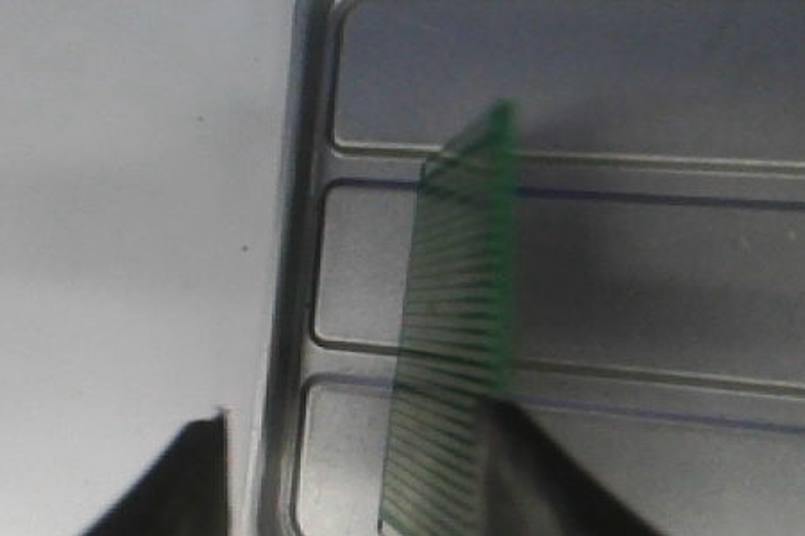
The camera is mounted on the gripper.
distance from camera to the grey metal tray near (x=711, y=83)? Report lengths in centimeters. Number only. 18.9
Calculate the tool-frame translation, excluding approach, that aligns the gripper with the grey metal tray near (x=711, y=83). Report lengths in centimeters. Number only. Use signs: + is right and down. (7.6, -3.5)
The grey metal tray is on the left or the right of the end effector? right
